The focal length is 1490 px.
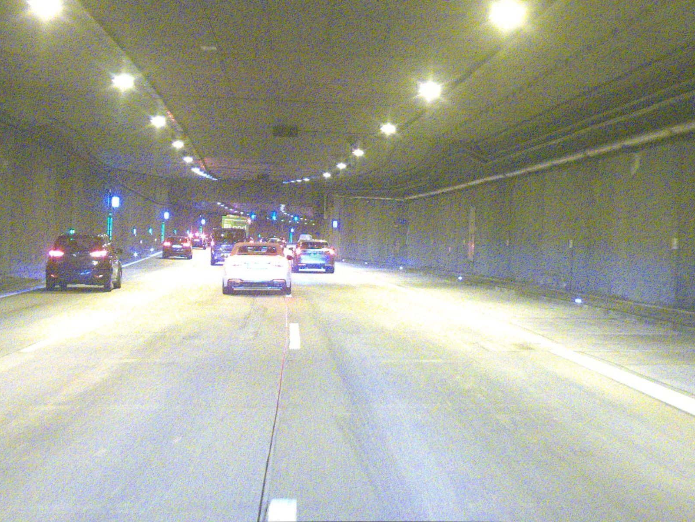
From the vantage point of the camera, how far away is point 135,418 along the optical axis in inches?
493

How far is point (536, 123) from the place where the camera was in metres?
41.7

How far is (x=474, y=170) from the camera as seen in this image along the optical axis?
6083 cm

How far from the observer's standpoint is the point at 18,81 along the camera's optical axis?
36.9m

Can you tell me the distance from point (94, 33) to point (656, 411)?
1657 cm

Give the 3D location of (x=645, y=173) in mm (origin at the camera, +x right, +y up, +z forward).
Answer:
(6534, 1898, 32520)

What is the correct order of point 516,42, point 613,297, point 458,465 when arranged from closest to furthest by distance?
point 458,465, point 516,42, point 613,297

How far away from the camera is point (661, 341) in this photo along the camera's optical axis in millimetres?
21576

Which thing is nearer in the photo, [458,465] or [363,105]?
[458,465]

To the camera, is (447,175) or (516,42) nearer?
(516,42)

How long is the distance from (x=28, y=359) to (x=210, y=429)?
715 cm

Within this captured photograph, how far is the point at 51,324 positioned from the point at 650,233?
13.5 metres

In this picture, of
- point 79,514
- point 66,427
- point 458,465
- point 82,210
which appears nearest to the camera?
point 79,514

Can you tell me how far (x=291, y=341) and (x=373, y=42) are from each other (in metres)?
7.57

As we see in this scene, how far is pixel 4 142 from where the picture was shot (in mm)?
43824

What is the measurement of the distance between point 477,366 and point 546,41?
9.76 m

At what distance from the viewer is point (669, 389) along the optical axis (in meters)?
14.9

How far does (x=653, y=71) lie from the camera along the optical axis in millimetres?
28214

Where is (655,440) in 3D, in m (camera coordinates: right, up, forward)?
(2.33, -1.35, 11.24)

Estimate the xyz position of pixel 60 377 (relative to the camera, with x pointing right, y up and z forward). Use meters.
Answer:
(-3.09, -1.24, 16.05)

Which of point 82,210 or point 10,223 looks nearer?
point 10,223

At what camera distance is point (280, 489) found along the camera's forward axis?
29.4 feet

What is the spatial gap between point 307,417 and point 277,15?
495 inches
